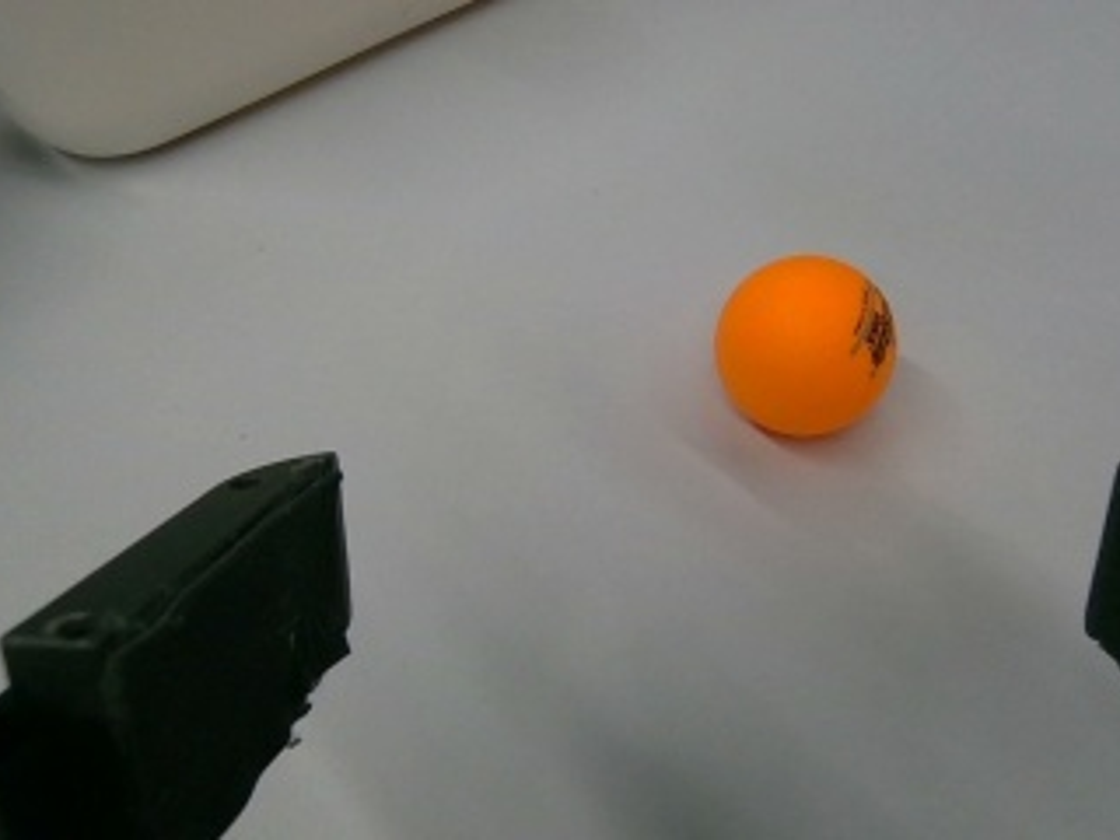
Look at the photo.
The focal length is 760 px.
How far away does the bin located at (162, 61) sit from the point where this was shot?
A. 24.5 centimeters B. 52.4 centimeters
A. 24.5 centimeters
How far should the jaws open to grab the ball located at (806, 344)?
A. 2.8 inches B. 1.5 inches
B. 1.5 inches
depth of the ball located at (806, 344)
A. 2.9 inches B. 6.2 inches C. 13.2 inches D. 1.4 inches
B. 6.2 inches
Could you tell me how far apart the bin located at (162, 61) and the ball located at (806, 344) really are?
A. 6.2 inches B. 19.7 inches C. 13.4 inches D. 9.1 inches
D. 9.1 inches
